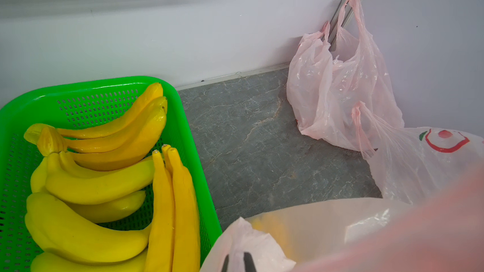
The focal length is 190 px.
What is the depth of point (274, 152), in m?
0.45
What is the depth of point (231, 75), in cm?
55.4
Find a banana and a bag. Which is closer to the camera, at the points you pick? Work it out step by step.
Banana: at (74, 238), depth ≈ 22.3 cm
Bag: at (328, 84), depth ≈ 42.9 cm
Depths: 22.3 < 42.9
Closer: banana
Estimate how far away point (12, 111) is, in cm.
28.9
